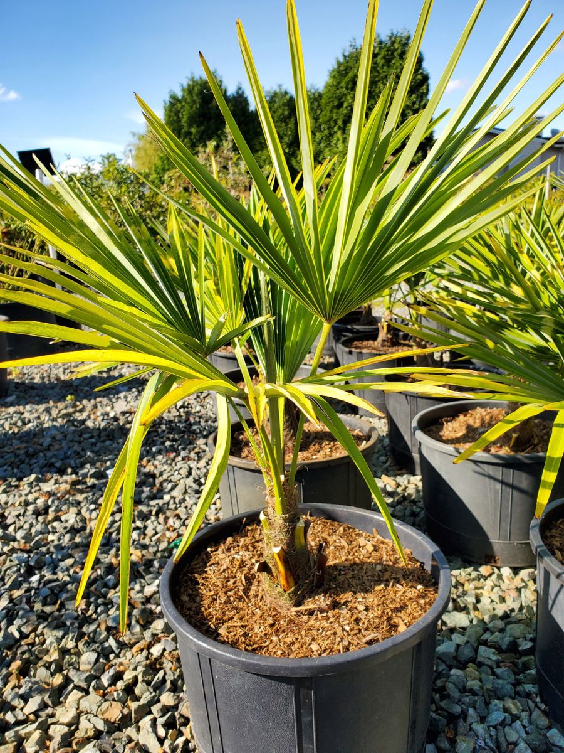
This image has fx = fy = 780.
Query: What is the direct line distance between the black plastic pot located at <307, 477> and the palm trunk located at <285, 553> in metres?
Result: Best guess: 0.52 m.
Query: How long is the palm trunk located at <285, 553> from one end to the other in metres?
Result: Maybe 0.20 m.
Query: How much does the black plastic pot located at <307, 477> measure along its longest side in metres?
Result: 0.35 m, roughly.
Query: Check the length of the pot rim located at <307, 662>. (Unit: metres)
Result: It comes to about 0.40 m.
Query: how wide the palm trunk located at <285, 553> is in metres?
Result: It measures about 0.07 m.
